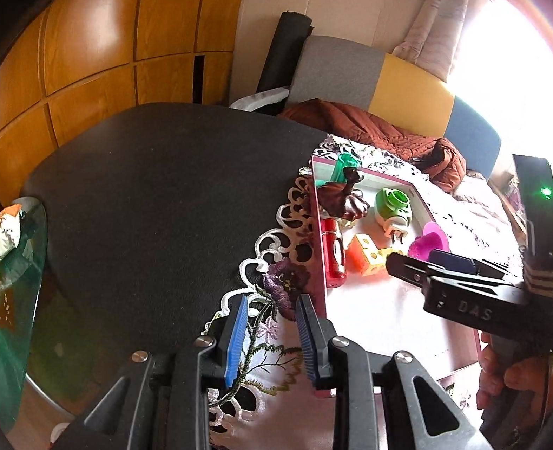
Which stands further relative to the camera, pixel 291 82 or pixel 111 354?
pixel 291 82

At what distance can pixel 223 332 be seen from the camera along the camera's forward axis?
0.266 ft

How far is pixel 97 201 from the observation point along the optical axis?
0.734ft

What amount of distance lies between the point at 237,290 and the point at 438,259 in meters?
0.205

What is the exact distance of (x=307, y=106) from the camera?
2.577 feet

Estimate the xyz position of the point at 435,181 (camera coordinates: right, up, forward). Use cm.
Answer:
(54.7, 16.2, 58.6)

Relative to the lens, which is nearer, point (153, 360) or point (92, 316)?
point (153, 360)

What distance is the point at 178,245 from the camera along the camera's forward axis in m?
0.200

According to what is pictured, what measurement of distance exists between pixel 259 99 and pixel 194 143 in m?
0.464

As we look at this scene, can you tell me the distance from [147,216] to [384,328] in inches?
10.93

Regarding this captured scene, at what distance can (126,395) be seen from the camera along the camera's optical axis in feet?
0.127

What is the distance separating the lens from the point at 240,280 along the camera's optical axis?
0.604 ft

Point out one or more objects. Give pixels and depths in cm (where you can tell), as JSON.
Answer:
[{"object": "glass side table", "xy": [20, 278]}, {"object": "dark round table", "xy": [153, 193], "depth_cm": 24.8}]

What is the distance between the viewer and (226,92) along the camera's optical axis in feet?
3.977

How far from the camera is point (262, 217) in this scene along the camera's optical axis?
0.245 meters

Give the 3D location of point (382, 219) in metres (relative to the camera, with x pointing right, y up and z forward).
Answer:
(0.133, 0.008, 0.248)

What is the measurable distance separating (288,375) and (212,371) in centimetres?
9.7

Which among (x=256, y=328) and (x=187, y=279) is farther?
(x=187, y=279)
